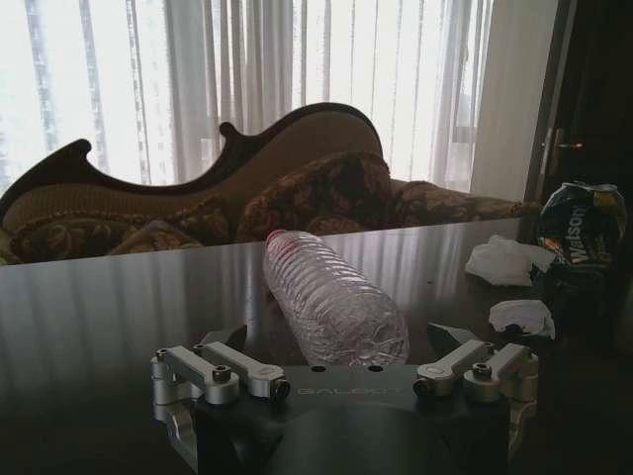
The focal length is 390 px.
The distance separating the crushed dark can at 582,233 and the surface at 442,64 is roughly 2.7 metres.
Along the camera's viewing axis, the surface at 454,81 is 2.9 metres out.
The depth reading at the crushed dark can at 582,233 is 0.4 metres.
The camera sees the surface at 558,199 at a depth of 0.4 metres.
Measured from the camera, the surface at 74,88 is 1.8 metres away.
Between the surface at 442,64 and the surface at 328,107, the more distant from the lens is the surface at 442,64.
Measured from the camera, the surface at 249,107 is 2.2 metres away.
